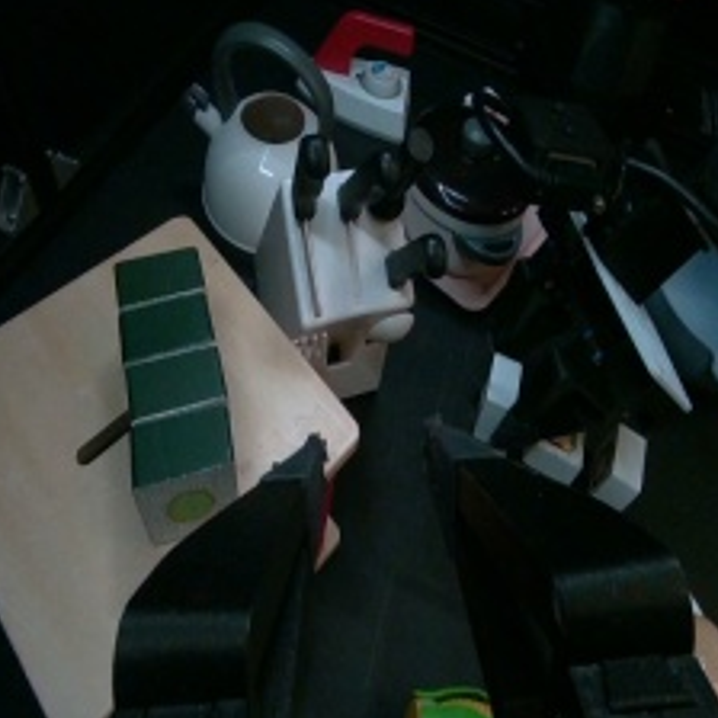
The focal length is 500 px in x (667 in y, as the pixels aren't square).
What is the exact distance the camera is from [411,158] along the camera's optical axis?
27.9cm

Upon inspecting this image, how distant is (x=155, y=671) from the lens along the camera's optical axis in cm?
6.1

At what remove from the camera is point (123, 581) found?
9.52 inches

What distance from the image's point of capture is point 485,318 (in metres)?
0.471

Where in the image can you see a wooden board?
(52, 508)

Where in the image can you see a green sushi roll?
[165, 376]

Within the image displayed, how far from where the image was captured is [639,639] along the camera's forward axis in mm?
60

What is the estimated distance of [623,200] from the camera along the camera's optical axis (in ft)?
0.880

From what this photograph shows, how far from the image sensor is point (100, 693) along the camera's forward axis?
0.218m

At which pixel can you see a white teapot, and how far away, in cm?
[261,152], 41.3 cm

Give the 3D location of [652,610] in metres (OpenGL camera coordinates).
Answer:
(0.036, -0.023, -0.060)

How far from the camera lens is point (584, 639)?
0.060 metres
